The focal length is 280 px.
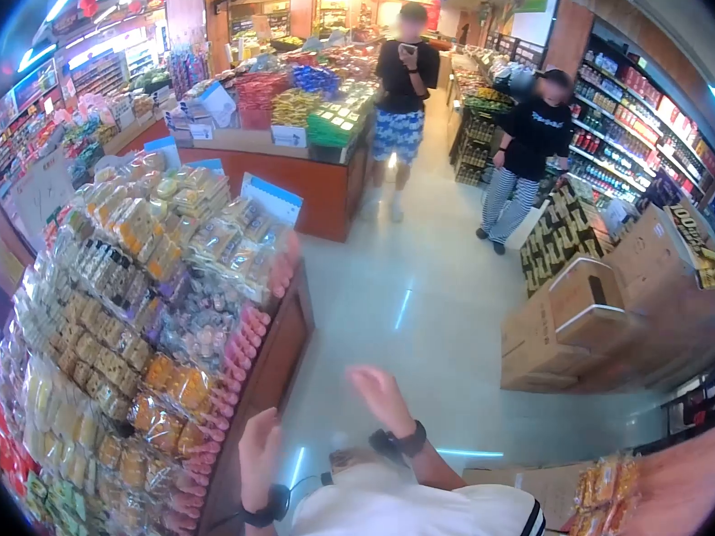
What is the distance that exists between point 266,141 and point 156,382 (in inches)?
58.89

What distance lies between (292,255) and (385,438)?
0.780 metres

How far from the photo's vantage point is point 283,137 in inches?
59.31

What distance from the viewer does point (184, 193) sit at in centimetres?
79.9

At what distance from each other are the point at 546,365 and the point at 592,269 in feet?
1.767

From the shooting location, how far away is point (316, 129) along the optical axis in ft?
4.891

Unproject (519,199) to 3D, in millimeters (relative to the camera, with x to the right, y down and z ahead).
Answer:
(1284, -541, 1892)

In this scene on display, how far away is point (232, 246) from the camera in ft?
2.793

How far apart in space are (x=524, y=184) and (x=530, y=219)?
4.888ft

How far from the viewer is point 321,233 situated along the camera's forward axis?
2159 millimetres

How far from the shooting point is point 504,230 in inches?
89.64

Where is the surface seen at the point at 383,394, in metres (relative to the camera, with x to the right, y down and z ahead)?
(0.038, 0.191, 0.390)

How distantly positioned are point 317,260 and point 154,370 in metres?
1.658

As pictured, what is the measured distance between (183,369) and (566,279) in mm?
1572

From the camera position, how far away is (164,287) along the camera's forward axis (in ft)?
2.310

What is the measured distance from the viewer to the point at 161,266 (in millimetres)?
680

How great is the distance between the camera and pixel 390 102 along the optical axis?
5.548ft

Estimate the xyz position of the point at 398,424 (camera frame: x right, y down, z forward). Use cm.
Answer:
(6.0, 24.0, 37.5)
